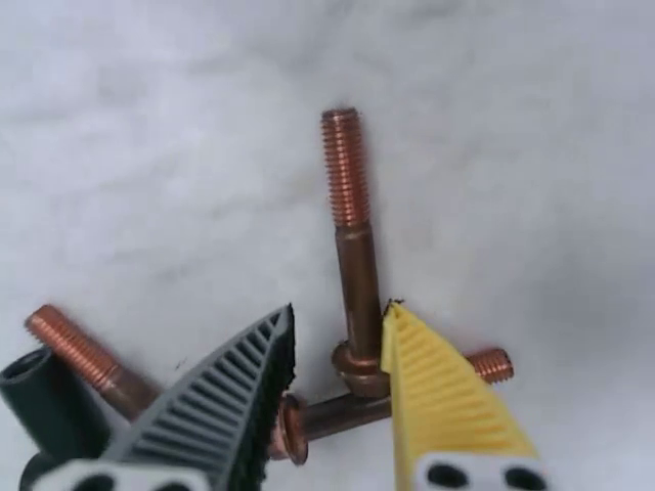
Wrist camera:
Tell me the distance from the viewpoint to the point at (373, 466). No need to be exact. Don't use digits.
Answer:
six inches
Find the table and give the pixel. Don't guess: give 'not visible' if it isn't shown.
Answer:
(532, 154)
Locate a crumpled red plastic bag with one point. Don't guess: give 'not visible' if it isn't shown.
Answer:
not visible
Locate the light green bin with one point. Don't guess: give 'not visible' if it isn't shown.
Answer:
not visible
is there a bolt here
Answer:
yes
I need to know: is the point at (75, 270) over 10 inches from the camera?
Answer:
no
